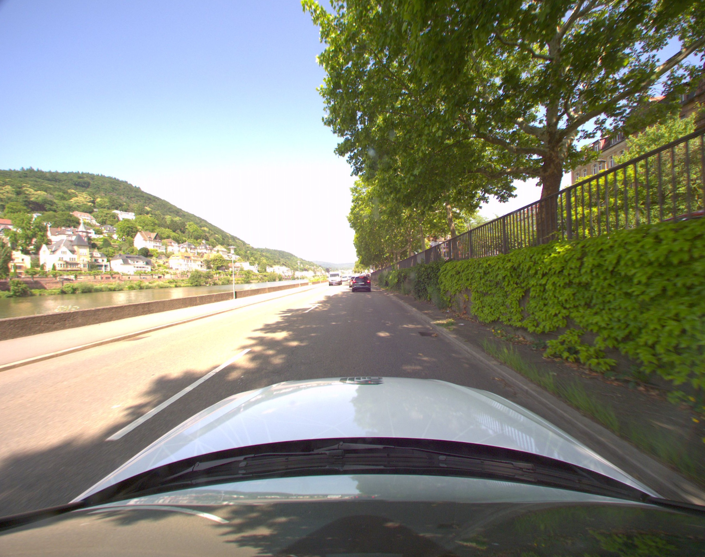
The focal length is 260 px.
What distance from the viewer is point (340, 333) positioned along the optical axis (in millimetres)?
7047

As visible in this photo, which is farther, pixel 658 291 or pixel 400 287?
pixel 400 287

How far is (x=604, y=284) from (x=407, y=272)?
1332cm

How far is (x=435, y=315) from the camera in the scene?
8.84 metres

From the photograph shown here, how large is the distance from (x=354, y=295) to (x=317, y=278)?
153 ft

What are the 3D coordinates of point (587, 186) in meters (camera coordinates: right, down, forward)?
(3.53, -1.37, 4.04)

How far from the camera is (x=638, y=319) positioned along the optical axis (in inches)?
116

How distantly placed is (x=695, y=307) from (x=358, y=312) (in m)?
9.07

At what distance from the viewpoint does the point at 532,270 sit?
4.88m

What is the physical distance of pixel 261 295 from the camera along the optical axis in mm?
24401

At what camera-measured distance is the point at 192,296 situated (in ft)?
51.4

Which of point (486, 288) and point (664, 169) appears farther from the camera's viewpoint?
point (486, 288)

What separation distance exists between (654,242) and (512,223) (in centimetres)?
336

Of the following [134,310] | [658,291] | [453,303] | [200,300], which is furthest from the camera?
[200,300]

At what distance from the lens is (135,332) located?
8.23m

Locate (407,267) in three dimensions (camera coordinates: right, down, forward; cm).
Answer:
(380, -69, 2000)

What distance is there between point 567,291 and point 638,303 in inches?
39.2

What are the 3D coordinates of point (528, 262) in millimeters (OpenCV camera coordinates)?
(3132, -263, 4831)

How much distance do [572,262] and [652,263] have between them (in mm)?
1012

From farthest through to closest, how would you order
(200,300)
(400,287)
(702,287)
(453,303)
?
(400,287)
(200,300)
(453,303)
(702,287)

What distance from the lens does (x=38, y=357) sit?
5.63 m

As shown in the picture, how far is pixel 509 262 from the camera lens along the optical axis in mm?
5532

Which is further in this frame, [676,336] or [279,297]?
[279,297]
